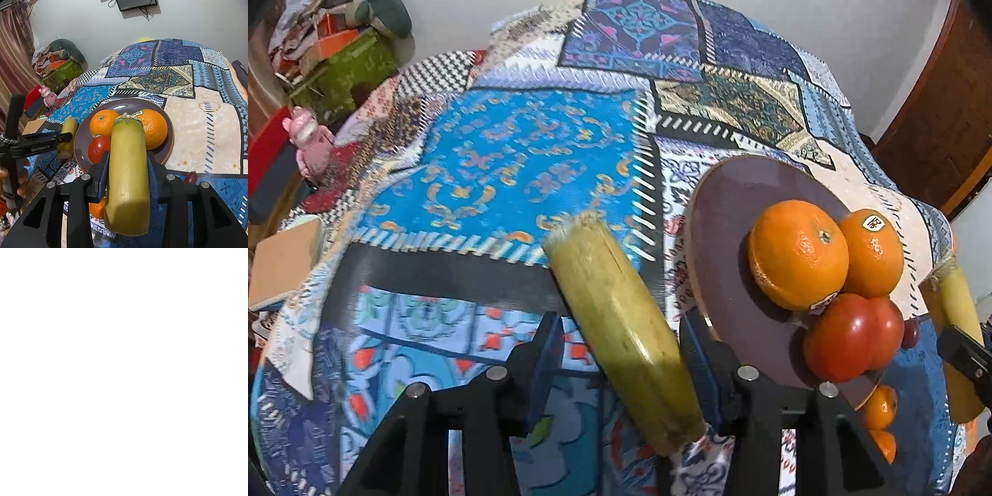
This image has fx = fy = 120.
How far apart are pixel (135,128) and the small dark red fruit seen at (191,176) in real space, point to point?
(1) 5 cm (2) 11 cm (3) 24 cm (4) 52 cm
(2)
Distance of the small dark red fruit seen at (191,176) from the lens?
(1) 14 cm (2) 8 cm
(1)
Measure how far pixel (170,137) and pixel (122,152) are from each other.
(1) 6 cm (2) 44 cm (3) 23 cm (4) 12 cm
(4)
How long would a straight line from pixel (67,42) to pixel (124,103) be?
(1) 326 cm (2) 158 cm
(2)
